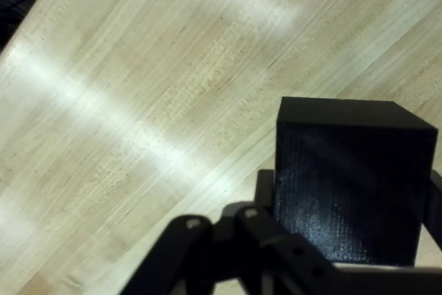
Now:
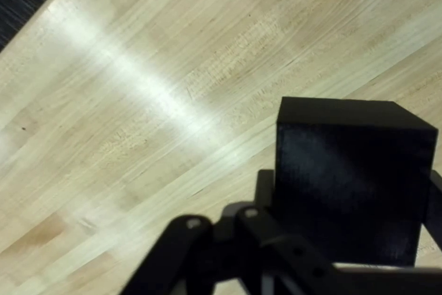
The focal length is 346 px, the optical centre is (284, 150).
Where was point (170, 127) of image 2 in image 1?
[152, 156]
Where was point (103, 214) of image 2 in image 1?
[90, 268]
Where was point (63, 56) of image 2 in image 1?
[33, 92]
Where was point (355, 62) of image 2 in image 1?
[345, 51]
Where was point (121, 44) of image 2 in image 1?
[91, 70]
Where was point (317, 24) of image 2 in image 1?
[296, 16]
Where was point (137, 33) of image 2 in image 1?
[106, 56]
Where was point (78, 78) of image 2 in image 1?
[50, 114]
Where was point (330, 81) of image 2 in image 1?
[320, 78]
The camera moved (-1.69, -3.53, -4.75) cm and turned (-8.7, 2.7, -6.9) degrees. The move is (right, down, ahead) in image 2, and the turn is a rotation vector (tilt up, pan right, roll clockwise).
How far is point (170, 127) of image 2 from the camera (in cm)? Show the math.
Same point in image 1: (152, 156)
Lens distortion: small
Corrected for the turn = (152, 156) rotated by (8.7, -2.7, 6.9) degrees = (135, 85)
Parallax in y = 85 − 127 = -42 px
Pixels from centre = 85 − 150 = -65 px
Depth = (focal length × move down − pixels from centre × move ahead) / parallax = (346 × (-3.53) − (-65) × (-4.75)) / (-42) = (-1221.38 − 308.75) / (-42) = -1530.13 / (-42) = 36.4 cm
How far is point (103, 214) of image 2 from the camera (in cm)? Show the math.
Same point in image 1: (90, 268)
Lens distortion: small
Corrected for the turn = (90, 268) rotated by (8.7, -2.7, 6.9) degrees = (65, 190)
Parallax in x = 65 − 103 = -38 px
Pixels from centre = 65 − 284 = -219 px
Depth = (focal length × move right − pixels from centre × move ahead) / parallax = (346 × (-1.69) − (-219) × (-4.75)) / (-38) = (-584.74 − 1040.25) / (-38) = -1624.99 / (-38) = 42.8 cm
